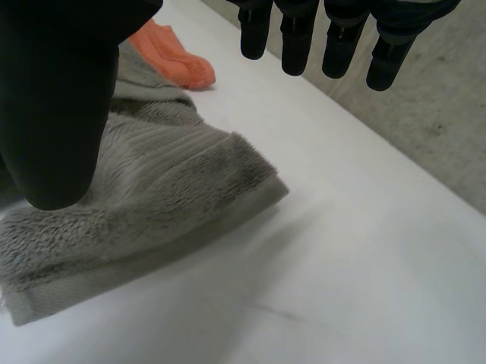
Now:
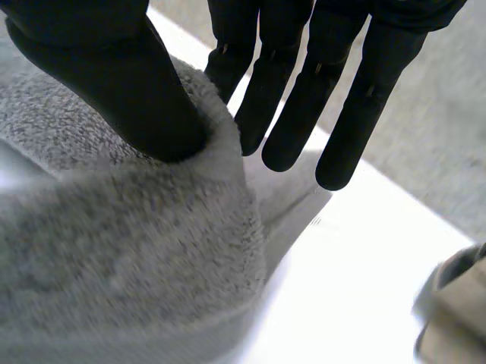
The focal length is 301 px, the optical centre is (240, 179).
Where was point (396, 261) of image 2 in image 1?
out of view
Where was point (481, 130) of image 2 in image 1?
out of view
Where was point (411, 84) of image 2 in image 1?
out of view
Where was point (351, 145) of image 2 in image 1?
moved
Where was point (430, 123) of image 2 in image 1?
out of view
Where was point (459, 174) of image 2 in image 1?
out of view
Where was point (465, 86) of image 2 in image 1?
out of view
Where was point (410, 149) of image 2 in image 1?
out of view
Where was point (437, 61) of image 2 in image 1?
out of view
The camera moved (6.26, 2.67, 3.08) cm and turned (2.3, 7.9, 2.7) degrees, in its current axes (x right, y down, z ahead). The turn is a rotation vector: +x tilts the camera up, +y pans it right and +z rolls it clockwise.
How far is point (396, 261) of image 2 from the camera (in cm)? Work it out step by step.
Match in image 1: out of view, so can't triangulate
Depth by eye: about 35.4 cm
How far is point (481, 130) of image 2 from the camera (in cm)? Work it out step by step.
Match in image 1: out of view, so can't triangulate
Depth by eye: about 46.7 cm
